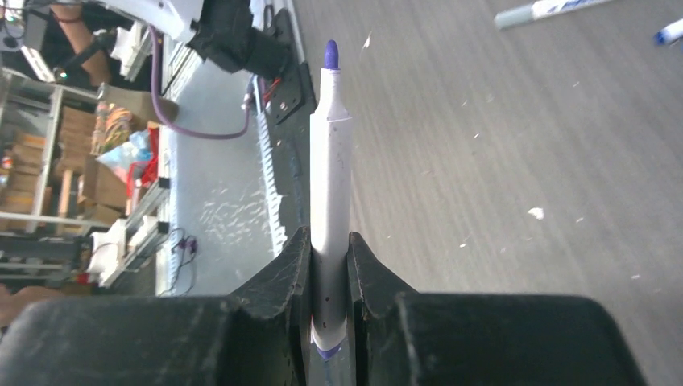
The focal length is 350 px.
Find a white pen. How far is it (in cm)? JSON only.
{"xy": [330, 118], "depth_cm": 9.0}
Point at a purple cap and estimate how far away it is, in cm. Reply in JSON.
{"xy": [333, 62], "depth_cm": 9.0}
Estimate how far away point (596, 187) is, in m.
0.23
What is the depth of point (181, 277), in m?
0.69
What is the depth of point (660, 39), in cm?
21.6
